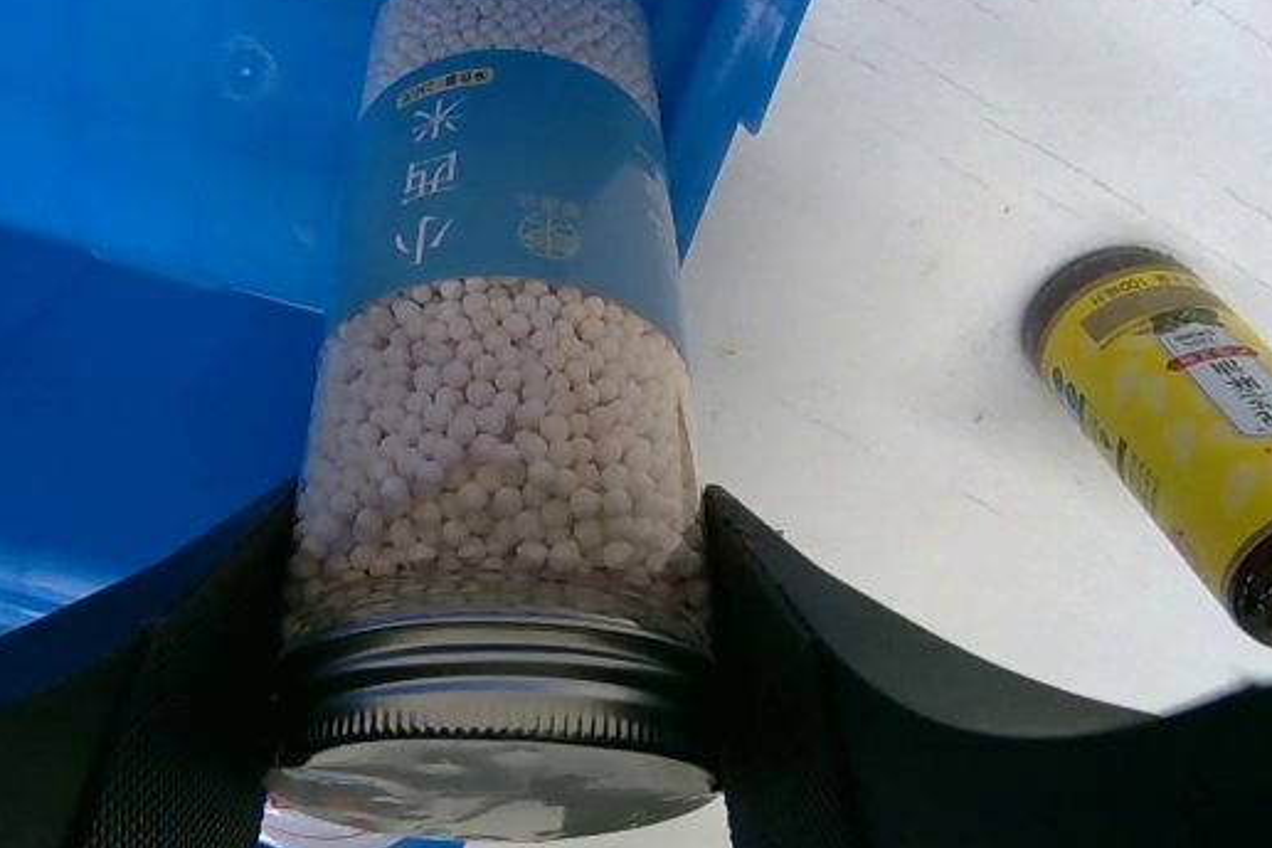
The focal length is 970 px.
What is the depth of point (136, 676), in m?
0.08
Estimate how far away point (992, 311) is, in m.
0.26
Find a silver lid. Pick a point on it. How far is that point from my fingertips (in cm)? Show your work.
Where the fingertips would meet: pixel (504, 499), depth ≈ 14.9 cm
Silver lid: pixel (504, 728), depth ≈ 9.6 cm
Forward = object depth - fingertip depth = 9.6 - 14.9 = -5.3 cm
Right of the fingertips ≈ 0.2 cm
Down from the fingertips ≈ 1.7 cm
Total distance = √(forward² + right² + down²) = √((-5.3)² + 0.2² + 1.7²) = 5.6 cm
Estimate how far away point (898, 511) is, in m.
0.30
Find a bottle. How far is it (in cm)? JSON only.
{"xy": [1216, 437], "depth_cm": 19.0}
